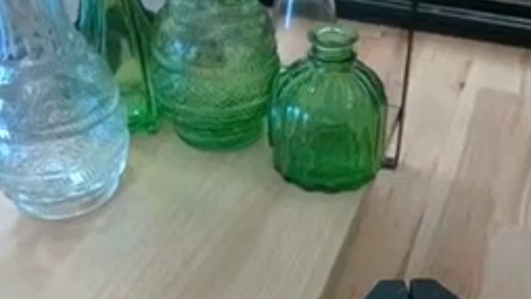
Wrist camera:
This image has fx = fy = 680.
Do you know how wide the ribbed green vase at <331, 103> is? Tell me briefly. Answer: Probably around 0.063m.
